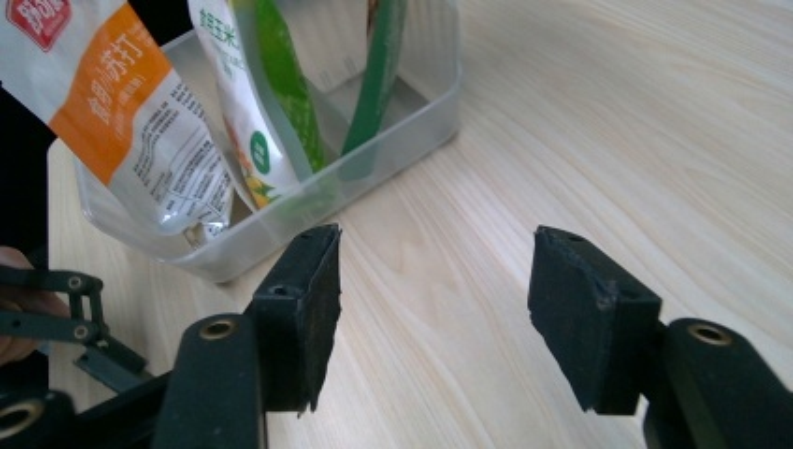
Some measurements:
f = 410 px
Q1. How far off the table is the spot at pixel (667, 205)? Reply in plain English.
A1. Its height is 0.0 cm.

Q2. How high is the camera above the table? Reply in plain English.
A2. It's 22.9 cm up.

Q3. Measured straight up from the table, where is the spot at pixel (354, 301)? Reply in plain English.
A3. It's 0.0 cm up.

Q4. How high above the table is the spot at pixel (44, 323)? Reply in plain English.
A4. Its height is 9.4 cm.

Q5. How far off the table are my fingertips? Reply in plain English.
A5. The drop is 13.0 cm.

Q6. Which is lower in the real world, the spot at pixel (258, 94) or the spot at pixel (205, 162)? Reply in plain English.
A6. It's the spot at pixel (205, 162).

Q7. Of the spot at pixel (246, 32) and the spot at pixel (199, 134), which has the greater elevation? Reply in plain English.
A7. The spot at pixel (246, 32) is higher.

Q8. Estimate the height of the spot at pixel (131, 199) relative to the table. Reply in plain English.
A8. Its height is 9.2 cm.

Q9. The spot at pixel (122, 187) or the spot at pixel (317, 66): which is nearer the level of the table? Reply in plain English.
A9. The spot at pixel (317, 66) is lower.

